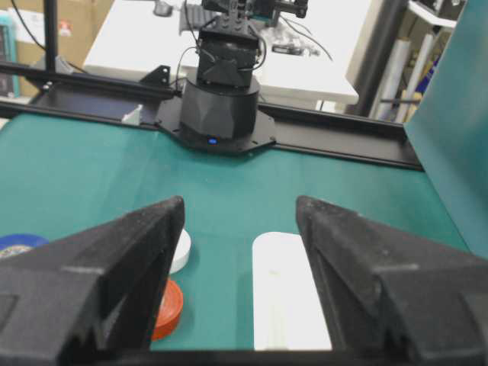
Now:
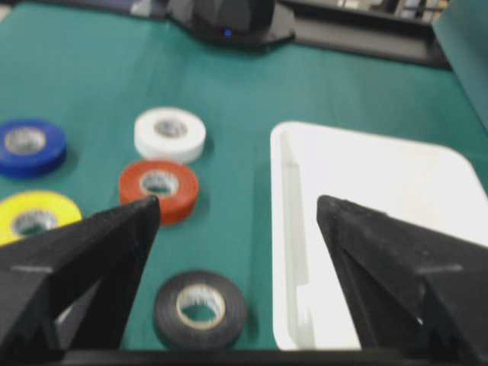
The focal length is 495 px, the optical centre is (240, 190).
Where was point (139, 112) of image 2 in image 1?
hidden
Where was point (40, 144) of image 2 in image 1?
hidden
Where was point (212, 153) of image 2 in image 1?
[197, 263]
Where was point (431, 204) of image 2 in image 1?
hidden
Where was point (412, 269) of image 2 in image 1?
on the gripper
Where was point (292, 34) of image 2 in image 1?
[273, 140]
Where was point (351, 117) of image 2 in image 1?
hidden
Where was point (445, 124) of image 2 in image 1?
[419, 225]
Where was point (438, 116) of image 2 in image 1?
[413, 217]
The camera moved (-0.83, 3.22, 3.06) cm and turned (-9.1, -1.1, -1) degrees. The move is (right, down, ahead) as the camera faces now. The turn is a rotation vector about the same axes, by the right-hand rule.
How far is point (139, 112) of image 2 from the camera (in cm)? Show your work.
Match in image 1: hidden, so can't triangulate
Depth: about 57.9 cm
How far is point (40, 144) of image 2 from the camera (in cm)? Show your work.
Match in image 1: hidden, so can't triangulate
Depth: about 48.2 cm
